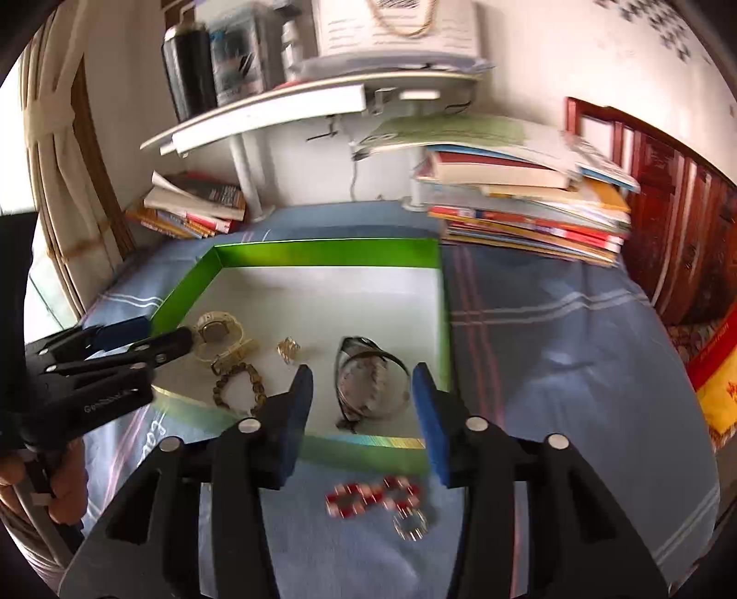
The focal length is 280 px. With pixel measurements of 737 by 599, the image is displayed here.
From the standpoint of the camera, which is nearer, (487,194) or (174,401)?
(174,401)

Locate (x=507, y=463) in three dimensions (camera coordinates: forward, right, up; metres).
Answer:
(0.057, 0.037, -0.042)

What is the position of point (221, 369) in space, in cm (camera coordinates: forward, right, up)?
(25.4, -14.4, -7.0)

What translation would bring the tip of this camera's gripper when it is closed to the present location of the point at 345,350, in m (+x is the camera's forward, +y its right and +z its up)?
(0.109, -0.017, -0.007)

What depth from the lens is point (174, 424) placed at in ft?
0.709

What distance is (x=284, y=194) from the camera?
0.600m

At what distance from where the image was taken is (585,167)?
0.216m

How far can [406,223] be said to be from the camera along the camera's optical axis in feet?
1.527

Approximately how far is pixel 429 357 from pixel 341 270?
0.444ft

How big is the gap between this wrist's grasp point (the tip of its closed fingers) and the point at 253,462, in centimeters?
7.4

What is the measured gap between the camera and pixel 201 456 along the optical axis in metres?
0.061

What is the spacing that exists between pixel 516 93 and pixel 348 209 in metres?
0.426

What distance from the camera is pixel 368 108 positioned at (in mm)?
231

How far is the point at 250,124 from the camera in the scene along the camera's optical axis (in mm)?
245

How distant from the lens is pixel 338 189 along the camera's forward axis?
581 mm

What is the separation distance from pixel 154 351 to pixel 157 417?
160mm

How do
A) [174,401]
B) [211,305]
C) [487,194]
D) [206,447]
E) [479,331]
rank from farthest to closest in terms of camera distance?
[211,305], [487,194], [479,331], [174,401], [206,447]

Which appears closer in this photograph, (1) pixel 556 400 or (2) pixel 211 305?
(1) pixel 556 400

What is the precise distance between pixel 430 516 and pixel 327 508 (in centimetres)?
7.3

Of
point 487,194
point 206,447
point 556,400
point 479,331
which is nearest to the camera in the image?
point 206,447

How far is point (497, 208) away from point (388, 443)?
0.974 feet

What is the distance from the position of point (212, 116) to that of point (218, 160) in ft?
1.204

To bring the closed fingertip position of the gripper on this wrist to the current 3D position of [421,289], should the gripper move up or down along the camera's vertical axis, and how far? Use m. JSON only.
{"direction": "up", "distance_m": 0.048}

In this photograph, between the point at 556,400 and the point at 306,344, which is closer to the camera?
the point at 556,400

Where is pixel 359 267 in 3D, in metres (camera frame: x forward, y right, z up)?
(0.310, -0.005, 0.035)

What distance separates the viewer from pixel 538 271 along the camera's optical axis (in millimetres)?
302

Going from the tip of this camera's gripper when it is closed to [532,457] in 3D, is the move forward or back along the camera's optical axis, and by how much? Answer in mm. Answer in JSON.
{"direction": "back", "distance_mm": 70}
